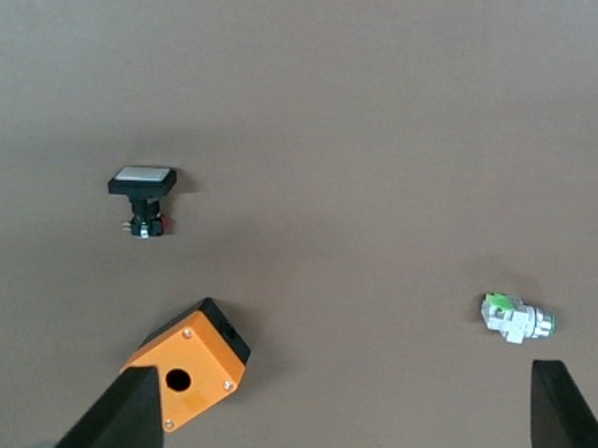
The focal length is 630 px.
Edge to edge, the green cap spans 3.7 cm.
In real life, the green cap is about 6.9 cm long.
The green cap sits 55.8 cm from the camera.
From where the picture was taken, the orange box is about 52.8 cm away.
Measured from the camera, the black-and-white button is 53.8 cm away.
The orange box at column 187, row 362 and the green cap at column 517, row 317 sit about 28.8 cm from each other.
